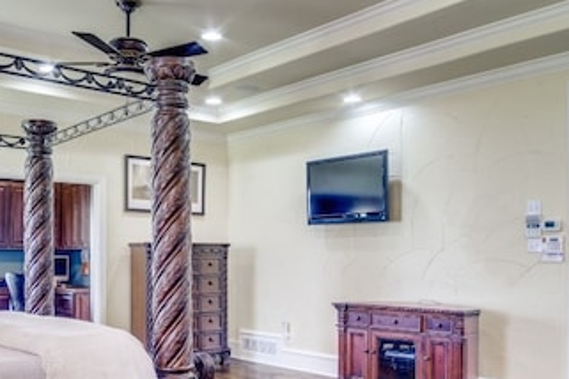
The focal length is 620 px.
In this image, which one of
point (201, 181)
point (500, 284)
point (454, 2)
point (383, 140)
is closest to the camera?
point (454, 2)

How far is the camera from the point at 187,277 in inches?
136

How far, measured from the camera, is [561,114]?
15.6 ft

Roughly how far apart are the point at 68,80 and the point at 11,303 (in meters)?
5.86

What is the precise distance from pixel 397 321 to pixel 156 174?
2483 millimetres

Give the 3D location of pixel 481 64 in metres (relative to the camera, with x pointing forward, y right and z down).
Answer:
(4.90, 1.46, -0.91)

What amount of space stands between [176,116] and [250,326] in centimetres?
408

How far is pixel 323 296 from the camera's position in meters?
6.33

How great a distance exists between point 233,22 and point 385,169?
1887 mm

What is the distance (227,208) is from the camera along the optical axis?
751cm

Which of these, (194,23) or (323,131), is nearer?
(194,23)

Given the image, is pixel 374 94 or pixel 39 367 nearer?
pixel 39 367

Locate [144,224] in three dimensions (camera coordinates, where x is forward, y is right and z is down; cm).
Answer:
(682, -156, 39)

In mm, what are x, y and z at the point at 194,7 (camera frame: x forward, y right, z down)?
(4372, -625, -1222)

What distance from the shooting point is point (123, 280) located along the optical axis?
6.58 meters

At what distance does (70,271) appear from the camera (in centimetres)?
861

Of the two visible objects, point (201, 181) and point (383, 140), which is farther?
point (201, 181)

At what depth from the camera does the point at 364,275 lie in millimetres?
5947

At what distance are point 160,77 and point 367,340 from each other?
112 inches

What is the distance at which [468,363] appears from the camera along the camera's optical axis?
4638mm

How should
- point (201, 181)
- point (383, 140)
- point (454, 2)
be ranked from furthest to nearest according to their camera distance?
point (201, 181)
point (383, 140)
point (454, 2)

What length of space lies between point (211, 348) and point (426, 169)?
2877 millimetres

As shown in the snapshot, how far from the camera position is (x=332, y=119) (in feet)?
20.9
